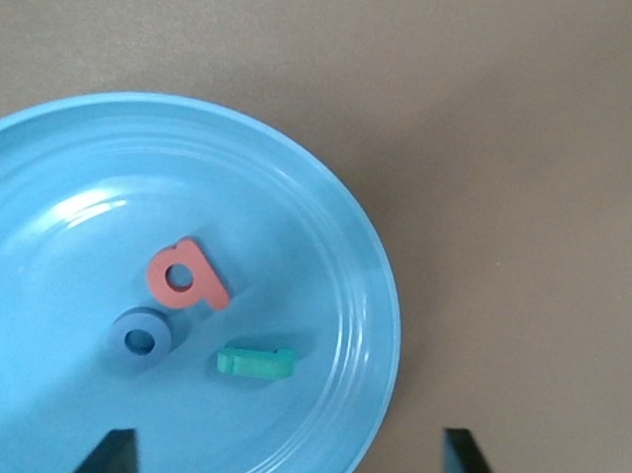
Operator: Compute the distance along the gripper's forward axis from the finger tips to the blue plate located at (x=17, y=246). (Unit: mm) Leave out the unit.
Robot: 41
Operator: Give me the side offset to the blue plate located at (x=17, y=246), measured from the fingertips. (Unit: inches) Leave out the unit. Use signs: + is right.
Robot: -4
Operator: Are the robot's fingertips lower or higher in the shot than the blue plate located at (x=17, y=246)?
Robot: lower
